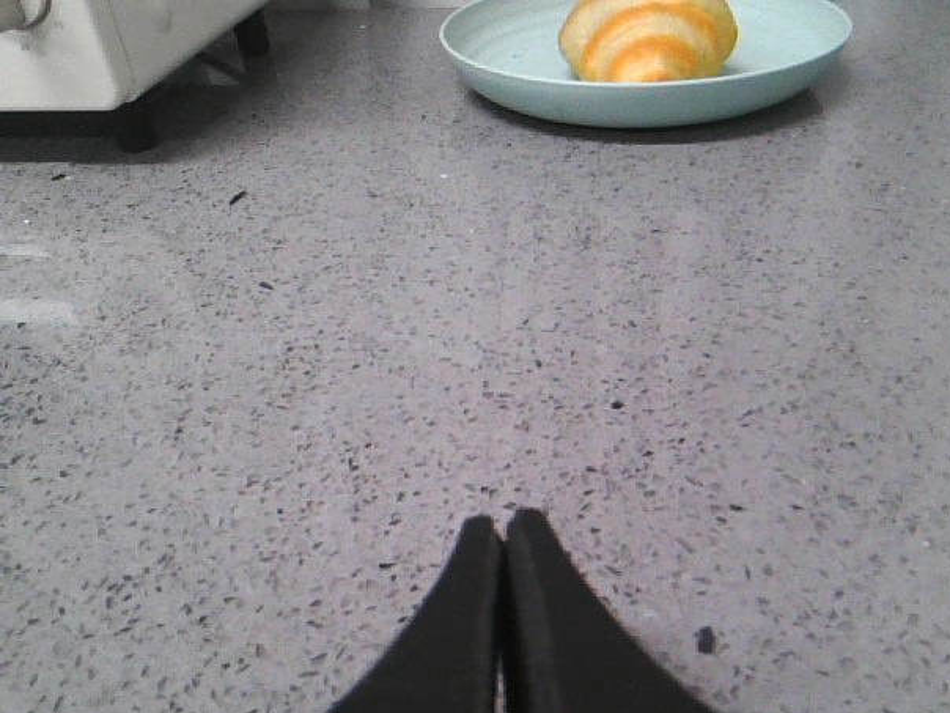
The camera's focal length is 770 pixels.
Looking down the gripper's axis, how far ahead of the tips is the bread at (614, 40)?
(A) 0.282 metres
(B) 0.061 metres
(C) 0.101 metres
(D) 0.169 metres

(A)

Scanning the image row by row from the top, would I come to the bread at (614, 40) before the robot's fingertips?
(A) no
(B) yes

(B)

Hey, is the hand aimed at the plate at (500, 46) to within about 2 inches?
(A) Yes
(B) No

(B)

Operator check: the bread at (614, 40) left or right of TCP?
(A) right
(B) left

(A)

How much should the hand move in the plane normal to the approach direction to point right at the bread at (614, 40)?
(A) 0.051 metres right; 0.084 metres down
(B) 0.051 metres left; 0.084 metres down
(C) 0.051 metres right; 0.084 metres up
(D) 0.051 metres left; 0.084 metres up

(C)

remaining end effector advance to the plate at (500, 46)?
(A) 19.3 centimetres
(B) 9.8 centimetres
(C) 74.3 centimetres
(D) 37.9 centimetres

(D)

